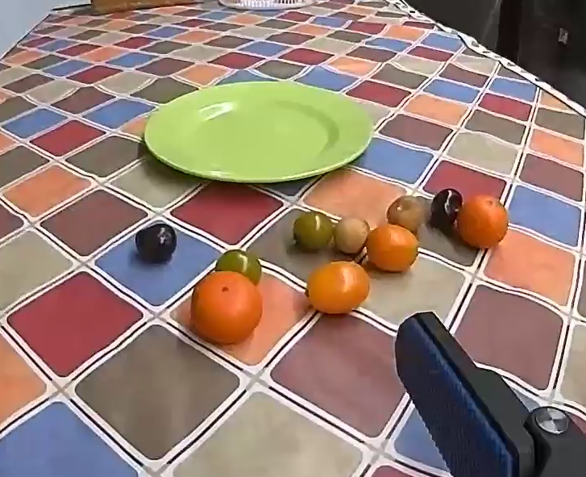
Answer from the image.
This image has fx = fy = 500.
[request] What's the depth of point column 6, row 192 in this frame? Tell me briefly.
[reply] Estimated at 15.5 in.
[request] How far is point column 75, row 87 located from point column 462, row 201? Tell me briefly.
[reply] Approximately 20.2 in.
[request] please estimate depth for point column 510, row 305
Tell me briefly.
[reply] Somewhere near 12.0 in.
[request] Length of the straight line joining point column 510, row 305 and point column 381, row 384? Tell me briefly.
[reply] Roughly 4.4 in in a straight line.
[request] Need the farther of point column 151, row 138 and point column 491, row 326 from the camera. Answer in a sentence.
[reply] Point column 151, row 138 is further.
